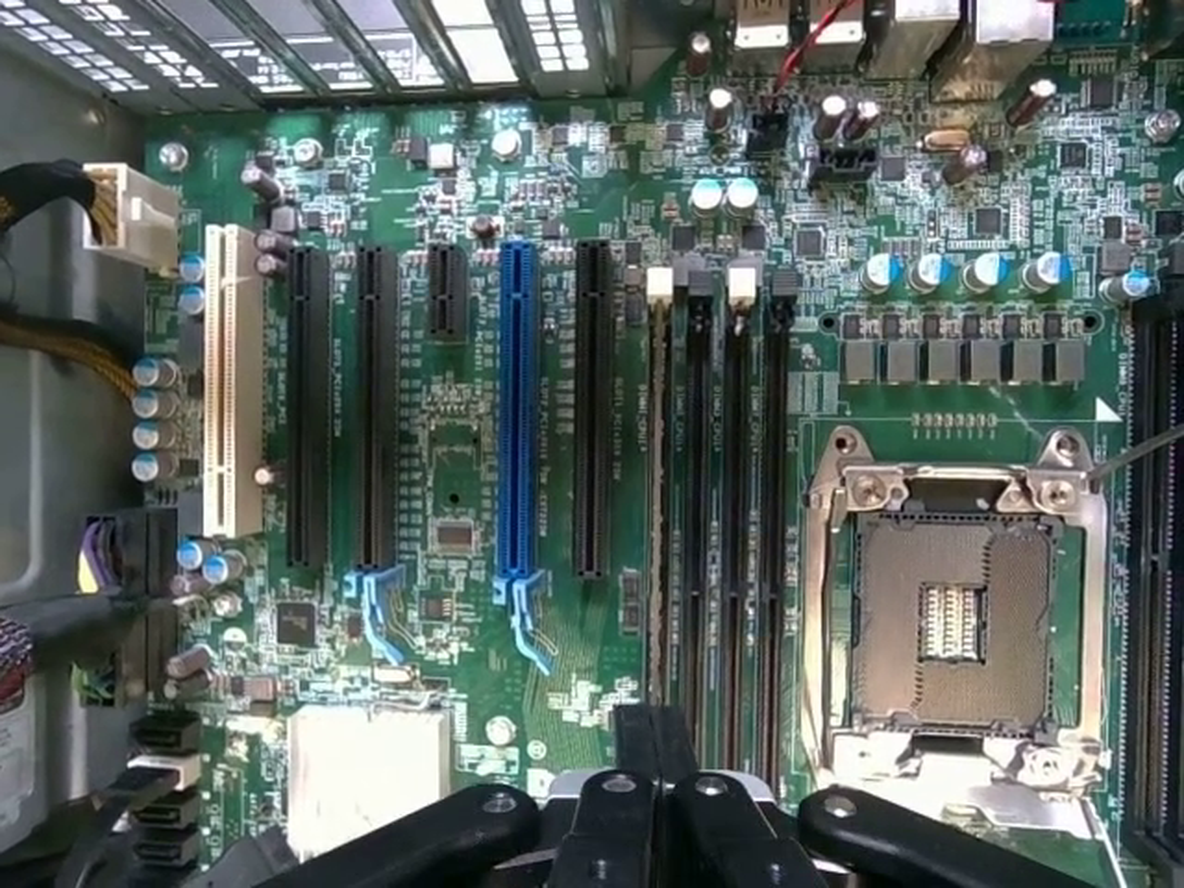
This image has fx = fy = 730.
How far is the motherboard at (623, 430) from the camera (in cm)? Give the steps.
True size ≈ 27.2 cm
Edges: (141, 416), (1126, 445)
Size in pixels = √((1126 - 141)² + (445 - 416)²) = 985 px
Distance = focal length · true size / size in pixels = 730 · 27.2 / 985 = 20.2 cm
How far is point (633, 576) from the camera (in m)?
0.202
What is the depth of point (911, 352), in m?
0.188
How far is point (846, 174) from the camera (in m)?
0.189
